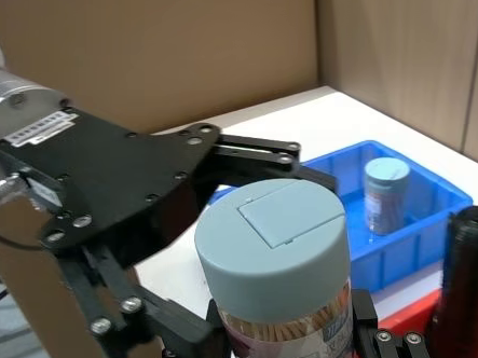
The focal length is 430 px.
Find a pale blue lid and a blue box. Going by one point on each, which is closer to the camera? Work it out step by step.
Pale blue lid: pixel (272, 239), depth ≈ 12.3 cm
Blue box: pixel (384, 259), depth ≈ 41.3 cm
Depths: 12.3 < 41.3
Answer: pale blue lid
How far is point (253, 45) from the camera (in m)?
0.819
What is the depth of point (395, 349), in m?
0.140
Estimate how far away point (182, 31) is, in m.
0.742
